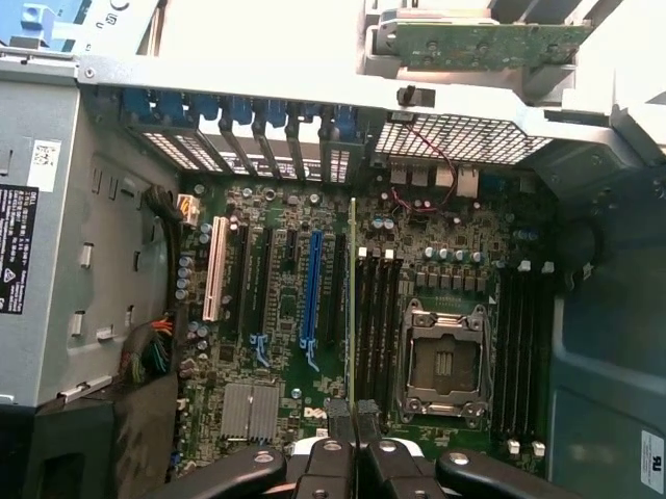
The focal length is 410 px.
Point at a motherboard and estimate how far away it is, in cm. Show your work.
Pixel: (399, 295)
Edges: (188, 324), (548, 323)
Size in the image = sqrt((548 - 188)^2 + (324 - 323)^2) = 360 px
Real size ≈ 30.6 cm
Depth = focal length * real size / size in the image = 410 * 30.6 / 360 = 34.9 cm
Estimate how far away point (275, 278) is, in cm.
35.1
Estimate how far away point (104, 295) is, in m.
0.25
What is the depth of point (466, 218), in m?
0.36
